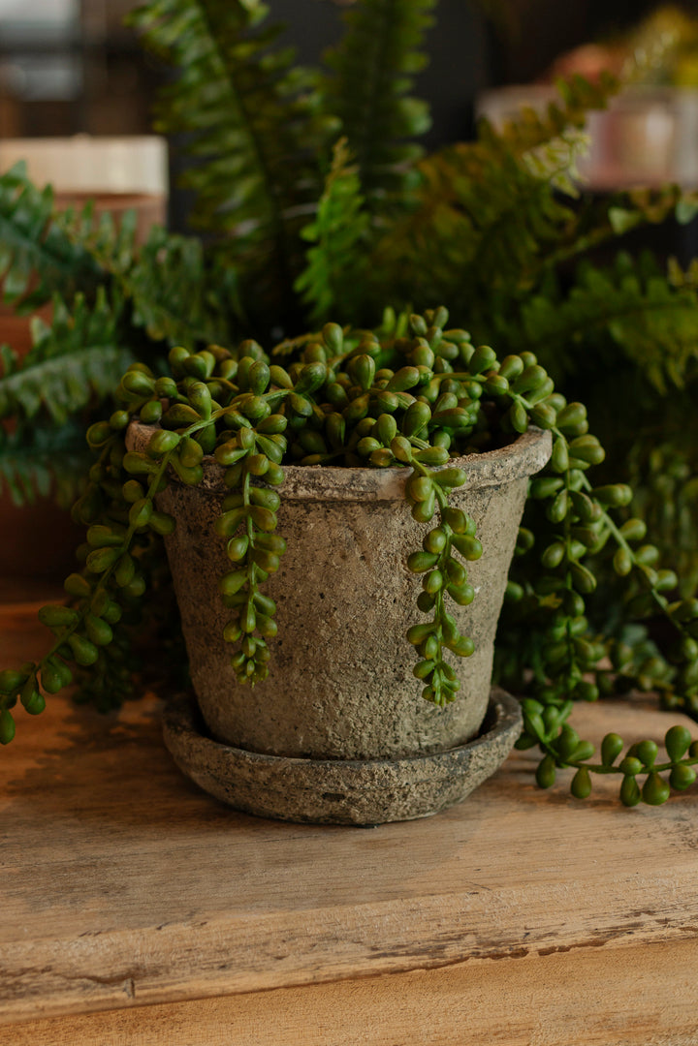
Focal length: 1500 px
more distant: the cement saucer or the fern frond at pixel (x=334, y=245) ... fern frond
width (the fern frond at pixel (x=334, y=245)) (millimeters) ... 28
width across the antiqued cement planter (millimeters) ... 137
the pot lip maximum length (millimeters) ... 130
